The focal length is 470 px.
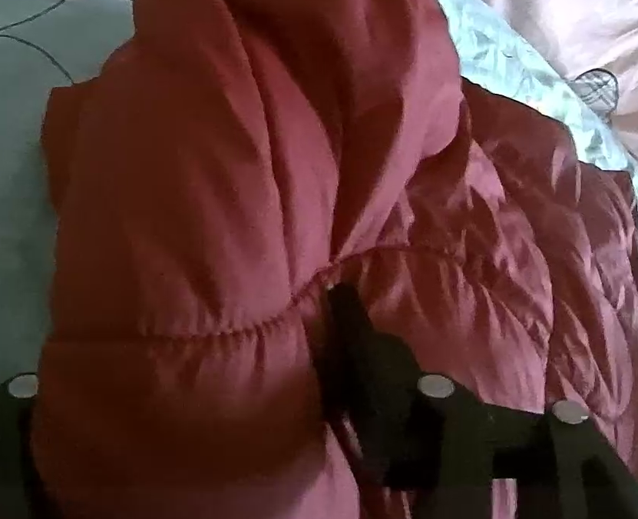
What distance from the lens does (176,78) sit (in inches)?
3.69

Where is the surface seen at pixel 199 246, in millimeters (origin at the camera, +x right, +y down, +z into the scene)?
(-22, -2, 85)

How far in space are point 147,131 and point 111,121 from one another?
0.037ft

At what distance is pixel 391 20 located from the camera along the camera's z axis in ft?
0.385

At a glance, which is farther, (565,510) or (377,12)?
(377,12)

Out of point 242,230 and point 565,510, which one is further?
point 242,230

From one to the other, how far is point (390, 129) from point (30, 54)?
0.587 ft

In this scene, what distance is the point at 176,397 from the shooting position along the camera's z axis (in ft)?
0.257

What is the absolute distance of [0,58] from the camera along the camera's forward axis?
168mm

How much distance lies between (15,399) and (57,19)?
0.211 m

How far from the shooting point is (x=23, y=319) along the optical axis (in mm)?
149

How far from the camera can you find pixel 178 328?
0.270 feet

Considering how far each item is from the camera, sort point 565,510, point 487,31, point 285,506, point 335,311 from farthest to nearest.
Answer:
point 487,31 > point 335,311 > point 285,506 > point 565,510

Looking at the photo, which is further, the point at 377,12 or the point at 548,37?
the point at 548,37

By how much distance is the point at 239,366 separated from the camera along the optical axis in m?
0.086

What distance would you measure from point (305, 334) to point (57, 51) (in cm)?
19.2

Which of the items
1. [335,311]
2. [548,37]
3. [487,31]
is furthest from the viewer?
[548,37]

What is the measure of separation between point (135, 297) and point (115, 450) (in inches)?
1.11

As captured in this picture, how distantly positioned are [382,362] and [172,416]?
41 mm

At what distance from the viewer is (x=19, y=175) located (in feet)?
0.534

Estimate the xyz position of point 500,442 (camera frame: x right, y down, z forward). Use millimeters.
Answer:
(34, 34, 78)

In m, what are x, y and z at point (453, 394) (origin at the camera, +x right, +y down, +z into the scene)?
(0.025, 0.025, 0.083)

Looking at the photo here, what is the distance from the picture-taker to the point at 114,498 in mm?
66
